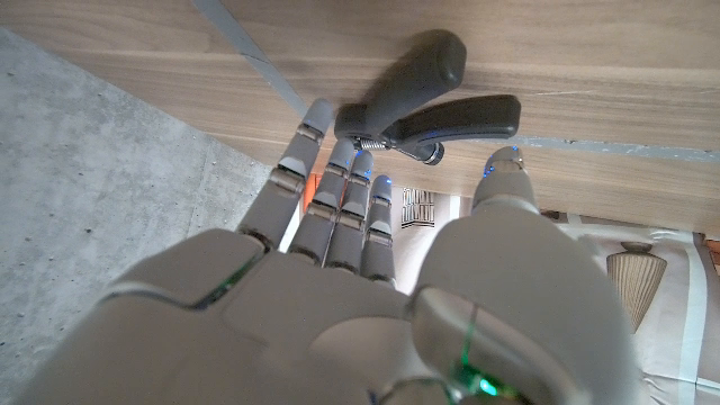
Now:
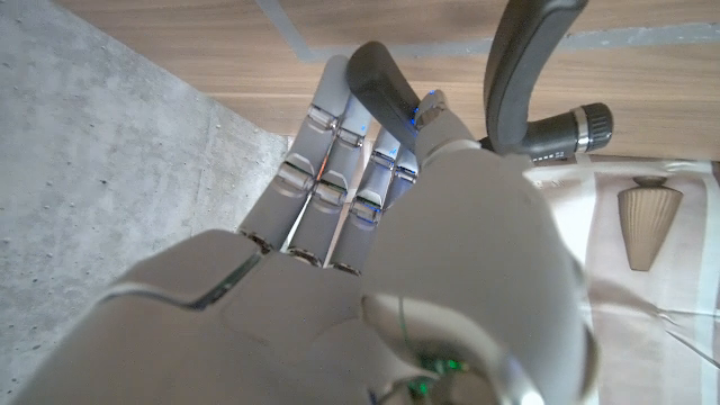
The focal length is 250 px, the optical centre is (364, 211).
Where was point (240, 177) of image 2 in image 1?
[232, 211]
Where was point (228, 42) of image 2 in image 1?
[233, 102]
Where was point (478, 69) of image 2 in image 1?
[486, 151]
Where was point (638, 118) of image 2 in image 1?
[629, 199]
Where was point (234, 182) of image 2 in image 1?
[226, 217]
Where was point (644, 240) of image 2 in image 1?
[630, 303]
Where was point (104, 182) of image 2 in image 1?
[88, 231]
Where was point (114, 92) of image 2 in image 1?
[107, 138]
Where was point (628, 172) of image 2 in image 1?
[616, 236]
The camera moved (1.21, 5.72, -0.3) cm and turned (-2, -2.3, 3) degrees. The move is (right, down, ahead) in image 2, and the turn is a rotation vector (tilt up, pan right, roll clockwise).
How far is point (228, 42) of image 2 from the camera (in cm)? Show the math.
Same point in image 1: (233, 102)
Lens distortion: small, but non-square pixels can throw off triangulation
Depth by eye ≈ 25.7 cm
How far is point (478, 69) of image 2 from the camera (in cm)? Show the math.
Same point in image 1: (486, 151)
Lens distortion: small, but non-square pixels can throw off triangulation
Depth by eye ≈ 24.1 cm
